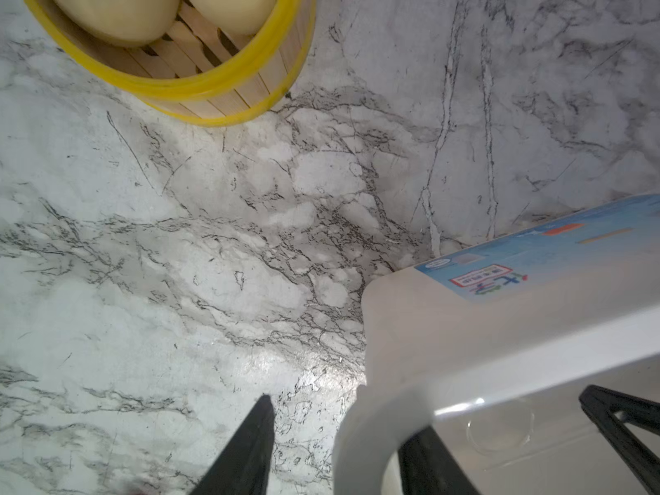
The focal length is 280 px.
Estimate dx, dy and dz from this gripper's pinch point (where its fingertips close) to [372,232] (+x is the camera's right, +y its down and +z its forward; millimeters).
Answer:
(37, -64, 144)

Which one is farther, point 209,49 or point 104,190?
point 104,190

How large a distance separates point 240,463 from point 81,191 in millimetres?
258

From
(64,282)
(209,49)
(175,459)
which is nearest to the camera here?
(209,49)

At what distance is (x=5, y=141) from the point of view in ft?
0.730

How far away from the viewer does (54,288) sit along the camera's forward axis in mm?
241

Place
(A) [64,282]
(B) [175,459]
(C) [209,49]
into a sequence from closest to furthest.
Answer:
(C) [209,49] < (A) [64,282] < (B) [175,459]

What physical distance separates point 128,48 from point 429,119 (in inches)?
8.40

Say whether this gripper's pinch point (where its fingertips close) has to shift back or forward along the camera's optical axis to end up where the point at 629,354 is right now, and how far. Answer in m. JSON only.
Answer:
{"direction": "back", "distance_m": 0.027}

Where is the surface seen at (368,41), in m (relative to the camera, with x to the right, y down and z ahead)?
(0.030, -0.147, 0.215)

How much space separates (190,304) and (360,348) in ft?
0.514

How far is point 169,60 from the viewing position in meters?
0.190

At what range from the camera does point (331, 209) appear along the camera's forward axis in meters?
0.233

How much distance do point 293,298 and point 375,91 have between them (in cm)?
17.2

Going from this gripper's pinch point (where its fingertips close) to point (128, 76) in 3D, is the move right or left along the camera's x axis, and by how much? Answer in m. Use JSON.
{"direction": "left", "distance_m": 0.110}

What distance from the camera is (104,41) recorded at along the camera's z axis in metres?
0.171

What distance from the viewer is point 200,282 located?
24.1cm

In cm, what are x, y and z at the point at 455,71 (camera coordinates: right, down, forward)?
(9.8, -12.8, 21.8)

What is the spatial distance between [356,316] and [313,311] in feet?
0.126

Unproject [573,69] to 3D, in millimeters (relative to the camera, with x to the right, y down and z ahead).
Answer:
(191, -131, 219)

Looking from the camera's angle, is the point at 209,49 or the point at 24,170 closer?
the point at 209,49

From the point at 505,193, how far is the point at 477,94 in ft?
0.256

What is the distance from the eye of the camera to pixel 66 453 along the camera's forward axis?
265mm

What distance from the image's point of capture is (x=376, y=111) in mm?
222

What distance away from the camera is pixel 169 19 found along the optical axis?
17.7 cm

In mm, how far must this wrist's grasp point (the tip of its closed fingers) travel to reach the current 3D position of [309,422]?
201
